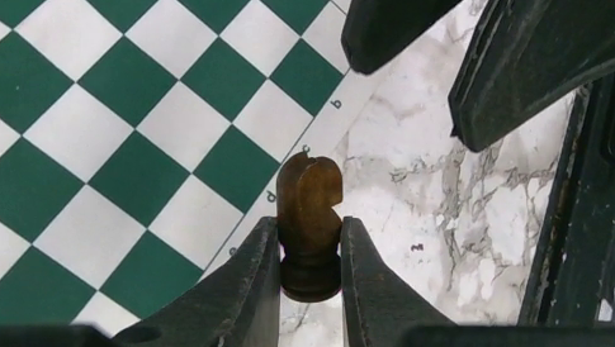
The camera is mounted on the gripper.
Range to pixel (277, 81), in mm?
About 330 millimetres
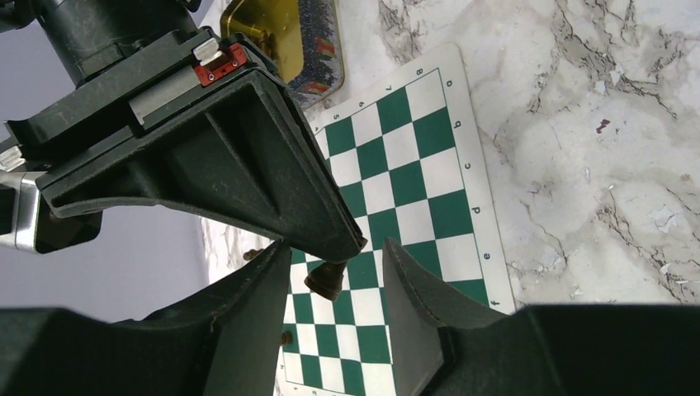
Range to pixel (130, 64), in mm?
About 124 millimetres
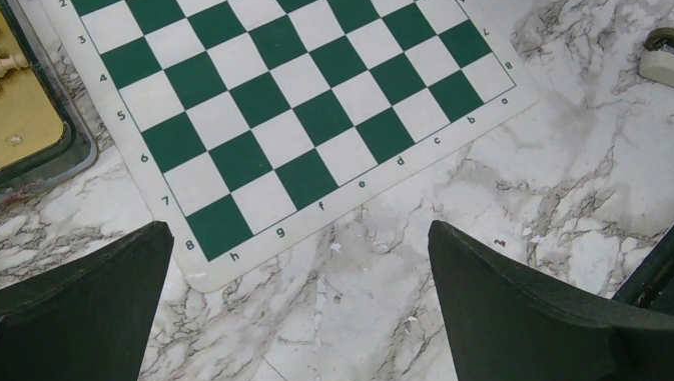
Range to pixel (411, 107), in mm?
About 362 millimetres
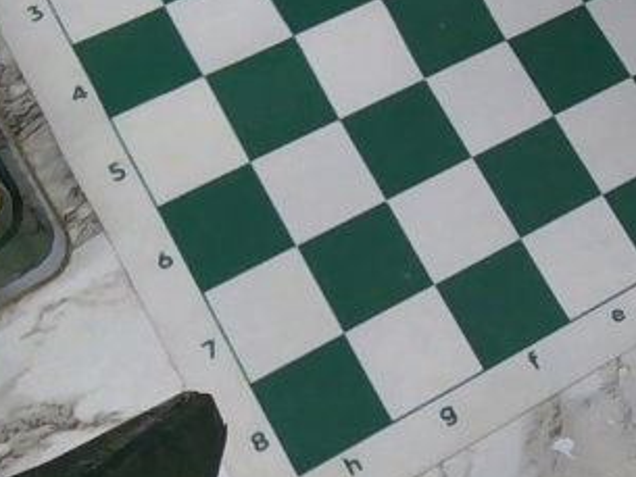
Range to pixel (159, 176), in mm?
About 355 millimetres
